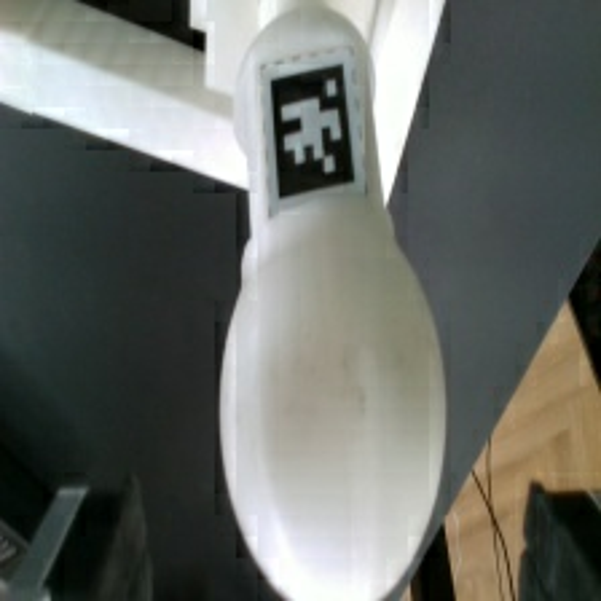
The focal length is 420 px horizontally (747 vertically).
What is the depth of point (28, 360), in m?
0.30
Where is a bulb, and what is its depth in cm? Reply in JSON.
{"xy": [334, 417], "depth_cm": 9.0}
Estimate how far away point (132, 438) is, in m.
0.34
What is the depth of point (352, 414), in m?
0.09
